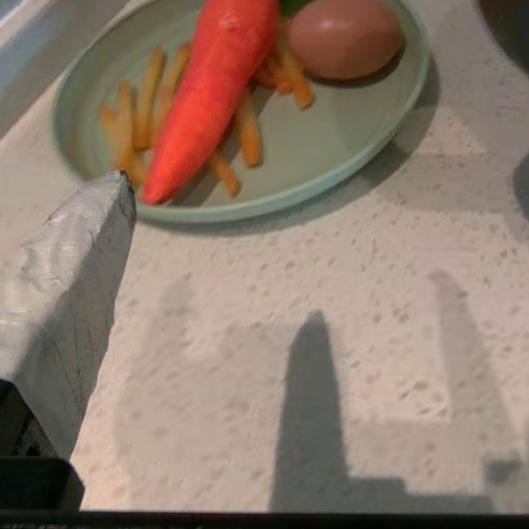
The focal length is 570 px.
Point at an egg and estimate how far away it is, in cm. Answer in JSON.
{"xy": [344, 34], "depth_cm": 29.5}
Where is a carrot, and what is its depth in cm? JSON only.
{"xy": [211, 79], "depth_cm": 28.1}
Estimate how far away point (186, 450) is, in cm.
20.1
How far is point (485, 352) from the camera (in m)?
0.205
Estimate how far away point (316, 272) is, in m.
0.238
